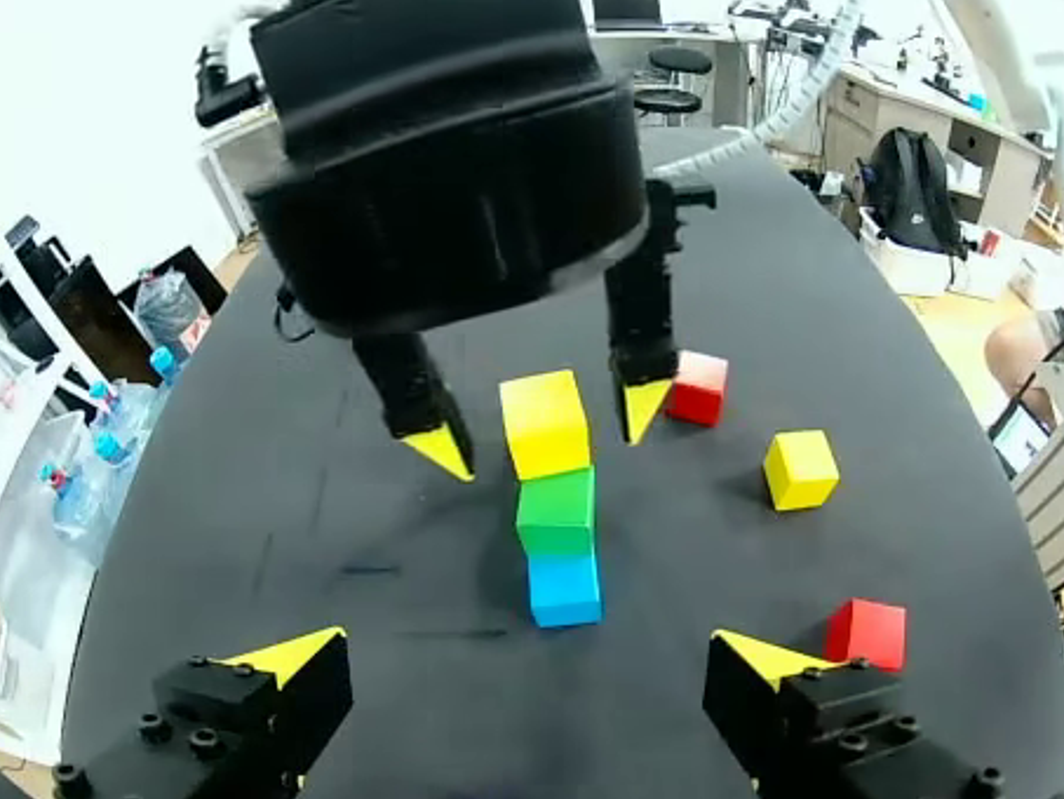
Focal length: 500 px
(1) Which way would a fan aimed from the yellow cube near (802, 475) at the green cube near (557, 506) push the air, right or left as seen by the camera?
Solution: left
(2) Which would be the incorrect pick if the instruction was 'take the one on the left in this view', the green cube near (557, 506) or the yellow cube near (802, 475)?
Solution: the yellow cube
